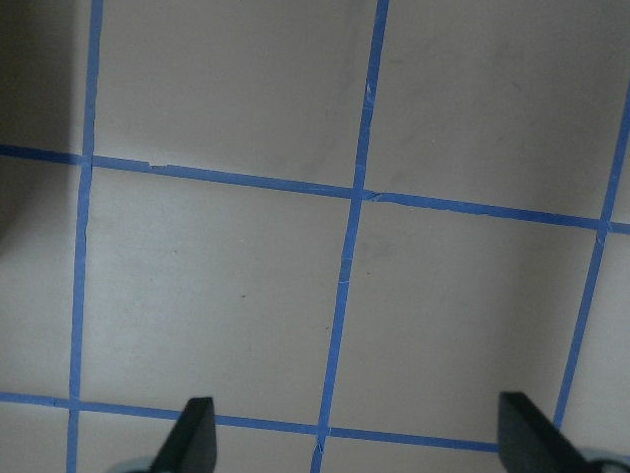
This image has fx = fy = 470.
the point at (573, 178) z distance from camera - 445 mm
the point at (3, 122) → the point at (523, 104) length - 477 mm
the point at (139, 60) distance from viewpoint - 418 mm
